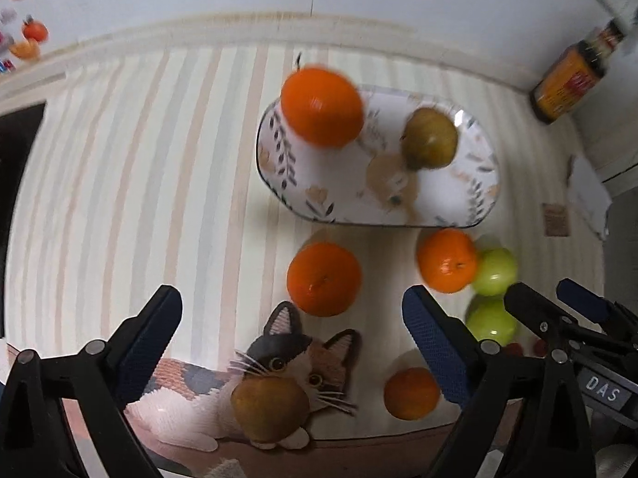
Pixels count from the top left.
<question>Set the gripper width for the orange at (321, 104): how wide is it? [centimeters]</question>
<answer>7.9 cm</answer>
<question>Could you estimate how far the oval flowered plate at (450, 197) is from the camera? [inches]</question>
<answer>11.3 in</answer>
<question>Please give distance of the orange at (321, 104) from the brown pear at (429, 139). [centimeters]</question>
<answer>11.0 cm</answer>
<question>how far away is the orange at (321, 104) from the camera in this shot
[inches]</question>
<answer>9.4 in</answer>
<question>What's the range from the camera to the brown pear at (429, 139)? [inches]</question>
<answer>9.6 in</answer>
